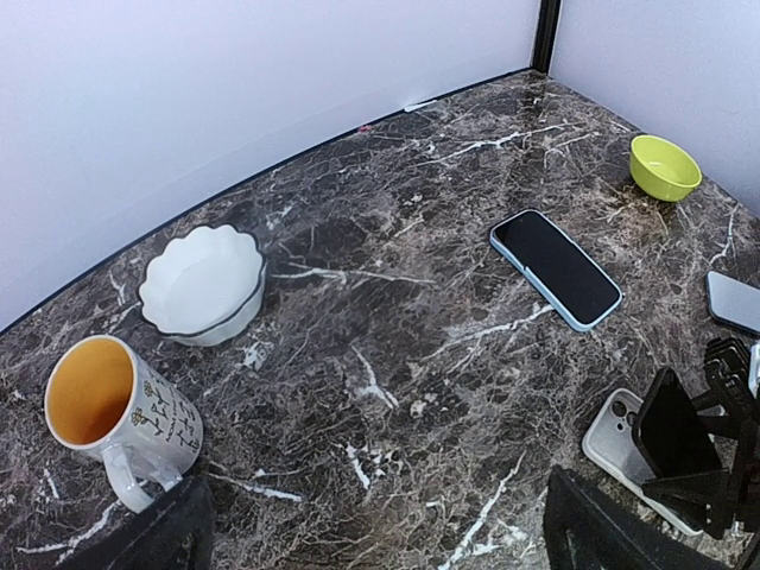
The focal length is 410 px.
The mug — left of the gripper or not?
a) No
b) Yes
b)
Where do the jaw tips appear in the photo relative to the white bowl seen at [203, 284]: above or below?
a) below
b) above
a)
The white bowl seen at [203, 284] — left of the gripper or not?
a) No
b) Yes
b)
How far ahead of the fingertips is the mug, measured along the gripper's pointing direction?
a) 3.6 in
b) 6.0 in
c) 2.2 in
b)
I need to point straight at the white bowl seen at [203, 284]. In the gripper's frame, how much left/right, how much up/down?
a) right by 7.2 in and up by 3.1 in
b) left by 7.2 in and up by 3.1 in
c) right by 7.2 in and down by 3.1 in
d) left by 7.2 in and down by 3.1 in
d)
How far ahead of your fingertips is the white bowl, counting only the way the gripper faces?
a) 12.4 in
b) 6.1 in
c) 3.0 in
a)
